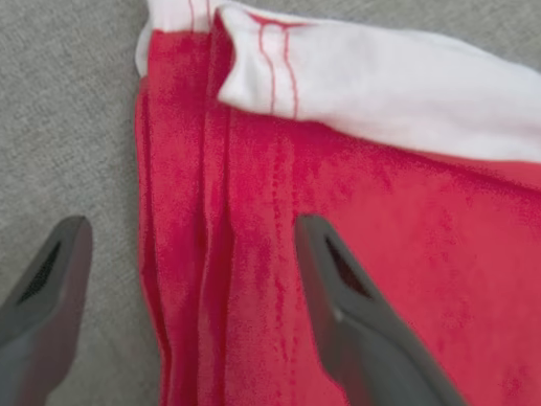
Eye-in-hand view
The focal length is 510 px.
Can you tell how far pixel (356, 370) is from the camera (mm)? 78
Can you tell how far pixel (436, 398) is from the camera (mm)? 71
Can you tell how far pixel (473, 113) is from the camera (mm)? 157
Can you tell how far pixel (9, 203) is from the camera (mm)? 112
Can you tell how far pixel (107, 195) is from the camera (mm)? 122
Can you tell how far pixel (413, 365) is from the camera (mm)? 75
